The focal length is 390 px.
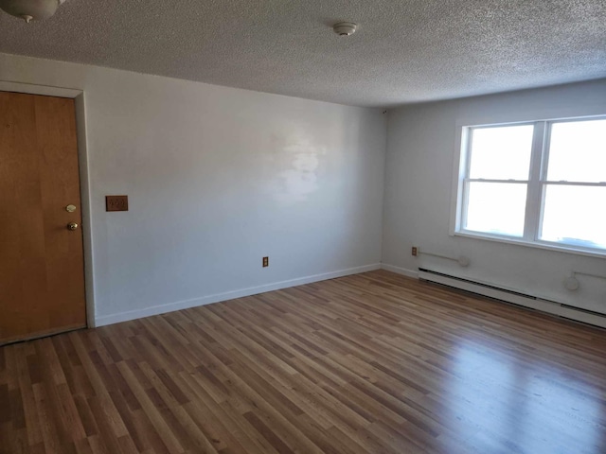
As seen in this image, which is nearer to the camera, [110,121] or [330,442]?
[330,442]

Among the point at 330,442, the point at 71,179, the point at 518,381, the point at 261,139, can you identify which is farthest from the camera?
the point at 261,139

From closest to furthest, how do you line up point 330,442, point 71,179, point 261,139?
1. point 330,442
2. point 71,179
3. point 261,139

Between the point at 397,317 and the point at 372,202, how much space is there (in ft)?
6.99

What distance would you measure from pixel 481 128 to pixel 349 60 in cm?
239

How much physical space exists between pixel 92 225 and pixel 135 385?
1.55 meters

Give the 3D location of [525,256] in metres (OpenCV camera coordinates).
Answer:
(2.42, 0.32, 4.17)

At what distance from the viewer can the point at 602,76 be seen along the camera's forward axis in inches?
133

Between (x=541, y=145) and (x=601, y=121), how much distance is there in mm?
525

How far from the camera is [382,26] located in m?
2.29

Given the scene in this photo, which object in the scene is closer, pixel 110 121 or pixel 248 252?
pixel 110 121

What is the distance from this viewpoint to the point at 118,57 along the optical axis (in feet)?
9.91

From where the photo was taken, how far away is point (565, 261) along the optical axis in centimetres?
388

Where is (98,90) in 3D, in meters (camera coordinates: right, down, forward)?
(-1.77, -1.19, 3.34)

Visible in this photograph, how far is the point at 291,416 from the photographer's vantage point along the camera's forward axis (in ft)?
7.47

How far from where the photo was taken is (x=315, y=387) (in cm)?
260

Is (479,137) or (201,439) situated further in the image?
(479,137)

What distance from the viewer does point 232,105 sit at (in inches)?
160

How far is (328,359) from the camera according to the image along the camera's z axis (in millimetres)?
2984

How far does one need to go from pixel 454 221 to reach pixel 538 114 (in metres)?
1.48

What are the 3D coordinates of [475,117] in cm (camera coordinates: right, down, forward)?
(200, -127, 446)

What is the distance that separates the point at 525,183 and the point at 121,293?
4291 millimetres

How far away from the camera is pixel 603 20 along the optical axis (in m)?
2.15
